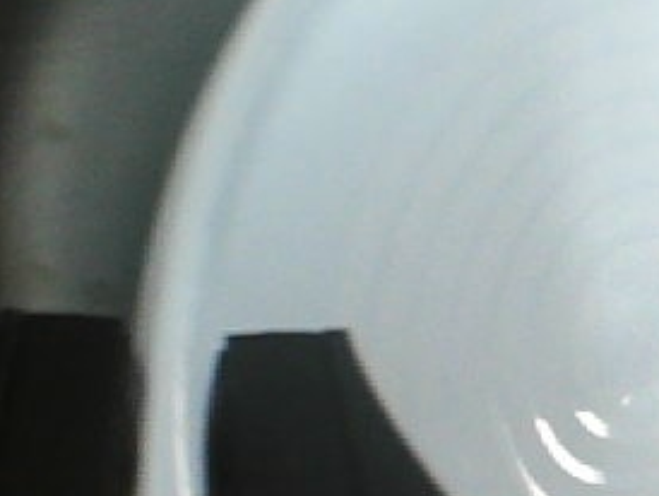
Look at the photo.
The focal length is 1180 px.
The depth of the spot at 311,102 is 15.3 cm.
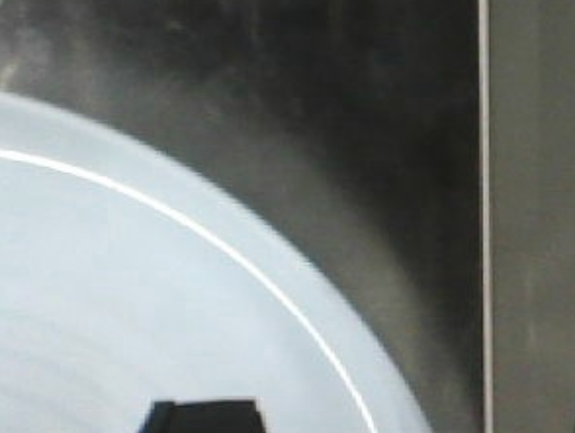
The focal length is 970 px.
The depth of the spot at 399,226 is 15.9 cm.
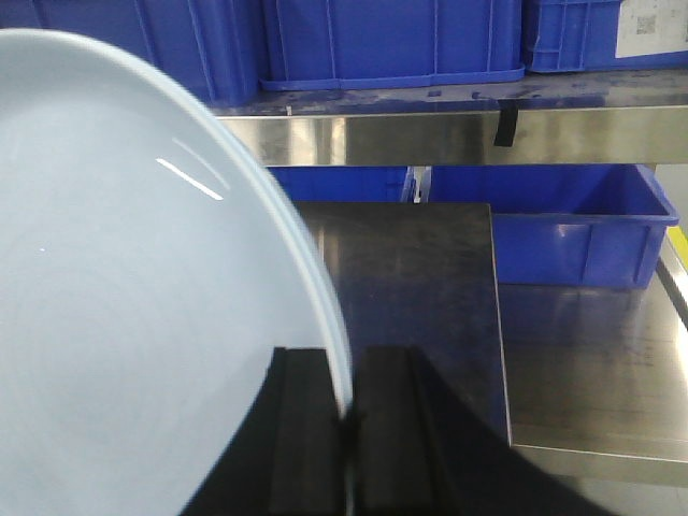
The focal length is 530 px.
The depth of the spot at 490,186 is 111.6 cm.
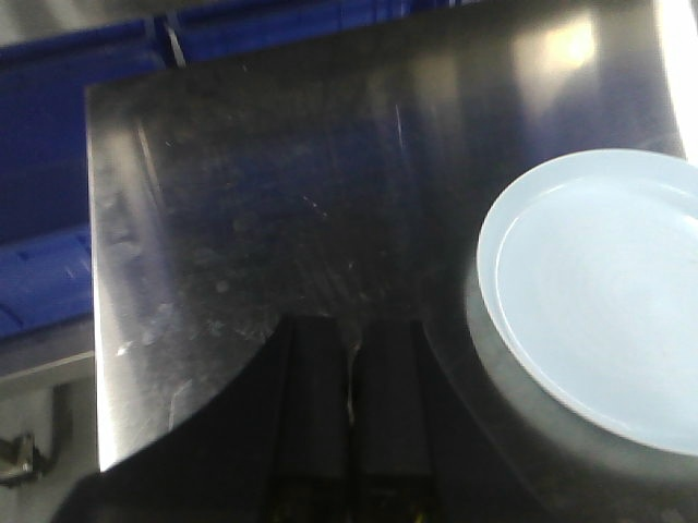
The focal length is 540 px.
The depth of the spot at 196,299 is 30.7 cm.
